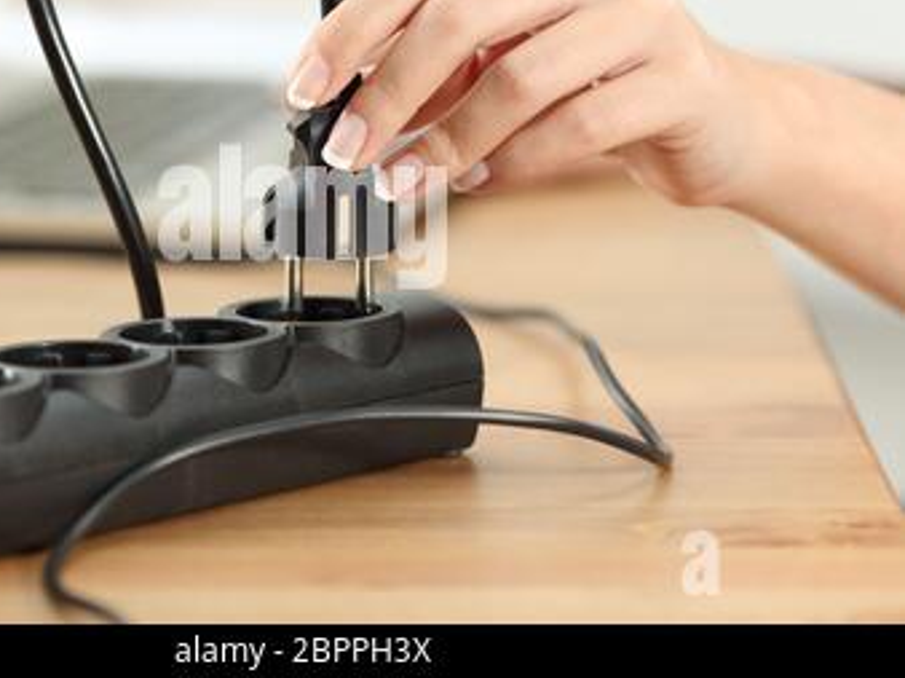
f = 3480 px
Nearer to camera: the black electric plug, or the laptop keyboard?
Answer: the black electric plug
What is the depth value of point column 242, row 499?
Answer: 101.7 cm
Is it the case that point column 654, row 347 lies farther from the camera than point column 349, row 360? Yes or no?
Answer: yes
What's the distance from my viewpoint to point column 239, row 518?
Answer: 100.7 cm
